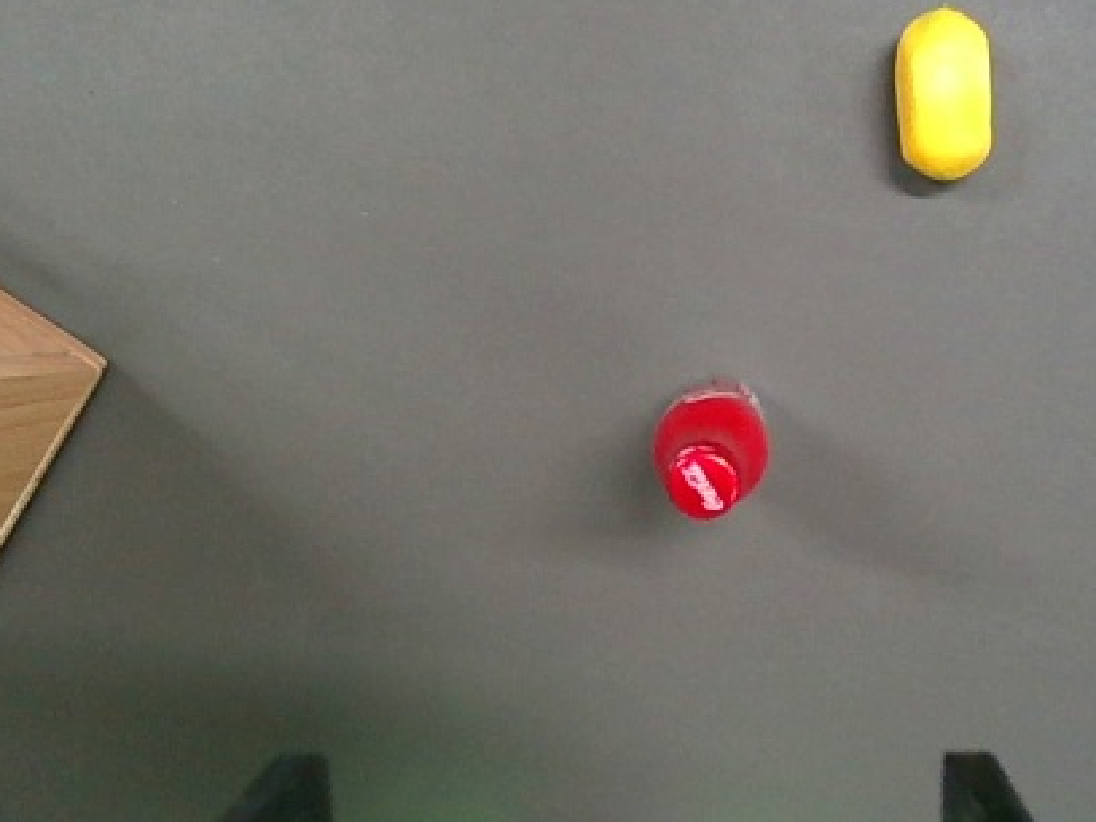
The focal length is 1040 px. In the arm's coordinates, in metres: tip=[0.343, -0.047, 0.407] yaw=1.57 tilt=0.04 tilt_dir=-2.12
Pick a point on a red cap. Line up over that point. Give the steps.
Red cap: pixel (705, 458)
Spot straight below the gripper: (689, 492)
Error right in the image ≈ 0.007 m
Error up in the image ≈ 0.012 m
Image right, in the arm's axes = (cos(yaw), sin(yaw)) = (cos(1.57), sin(1.57)) = (0.001, 1.000)
Image up, in the arm's axes = (-sin(yaw), cos(yaw)) = (-1.000, 0.001)
Move = error right × image right + error up × image up = 0.007 × (0.001, 1.000) + 0.012 × (-1.000, 0.001) = (-0.012, 0.007) m
New position = tip + move = (0.343, -0.047) + (-0.012, 0.007) = (0.331, -0.040) m
Length of the move = √((-0.012)² + 0.007²) = 0.014 m
Lined up before moving (within 0.02 m)? 0.014 < 0.02, so yes
